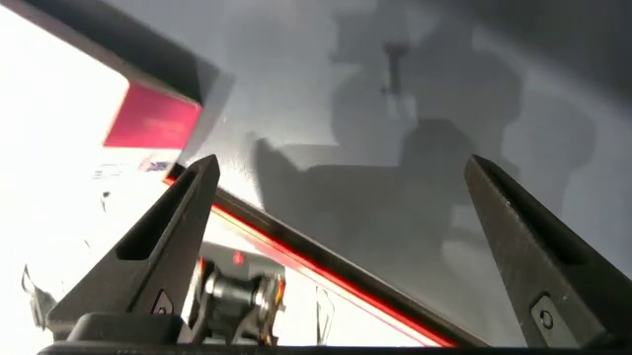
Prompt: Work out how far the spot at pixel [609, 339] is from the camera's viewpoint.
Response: 0.061 metres

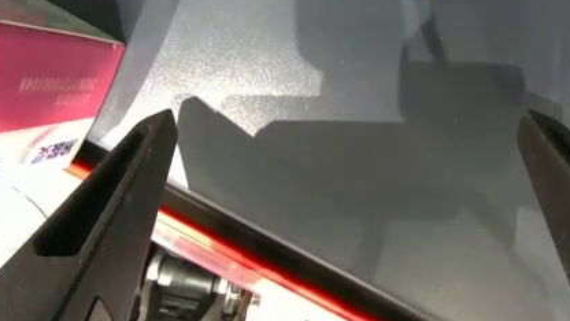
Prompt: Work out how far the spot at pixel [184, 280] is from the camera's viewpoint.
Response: 0.917 metres

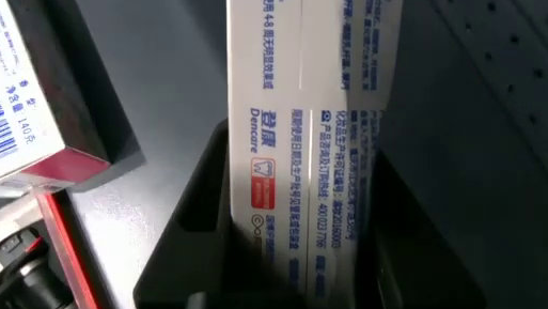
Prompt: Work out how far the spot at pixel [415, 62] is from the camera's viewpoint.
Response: 0.249 metres

